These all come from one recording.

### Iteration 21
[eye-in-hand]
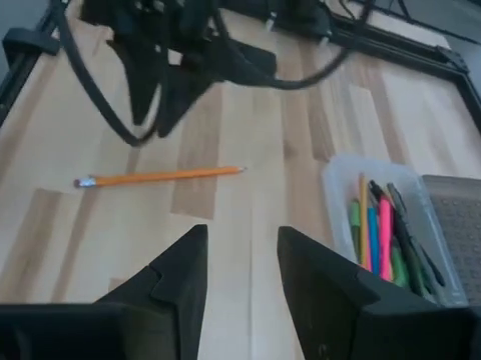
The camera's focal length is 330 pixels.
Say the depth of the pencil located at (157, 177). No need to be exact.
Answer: Approximately 34 centimetres.
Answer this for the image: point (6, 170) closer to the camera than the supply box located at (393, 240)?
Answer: yes

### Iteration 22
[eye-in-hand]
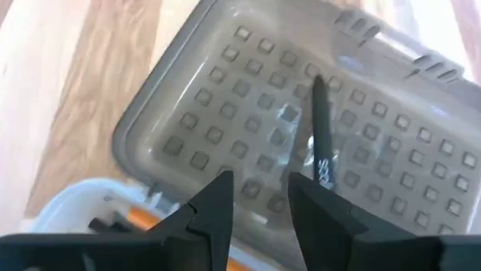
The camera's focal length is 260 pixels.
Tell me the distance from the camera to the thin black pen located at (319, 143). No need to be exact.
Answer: 15 centimetres, roughly.

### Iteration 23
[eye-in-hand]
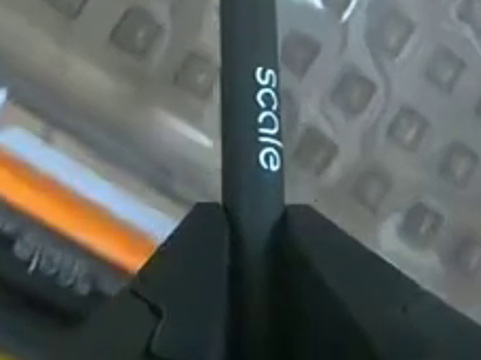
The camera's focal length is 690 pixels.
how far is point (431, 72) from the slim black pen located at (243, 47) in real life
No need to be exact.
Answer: It comes to 9 centimetres.
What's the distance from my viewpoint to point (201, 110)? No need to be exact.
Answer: That's 15 centimetres.
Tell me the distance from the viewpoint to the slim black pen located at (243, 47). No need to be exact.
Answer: Maybe 10 centimetres.
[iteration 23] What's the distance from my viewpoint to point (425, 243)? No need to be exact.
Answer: That's 18 centimetres.
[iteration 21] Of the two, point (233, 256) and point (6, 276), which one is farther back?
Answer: Point (233, 256) is further away.
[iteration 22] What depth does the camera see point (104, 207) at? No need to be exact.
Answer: 12 centimetres or so.
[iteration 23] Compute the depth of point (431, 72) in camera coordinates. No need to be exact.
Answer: Roughly 18 centimetres.
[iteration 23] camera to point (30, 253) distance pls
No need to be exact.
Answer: 14 centimetres from the camera.
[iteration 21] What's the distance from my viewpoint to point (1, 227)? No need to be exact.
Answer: Around 26 centimetres.
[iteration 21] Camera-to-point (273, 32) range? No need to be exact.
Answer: About 57 centimetres.
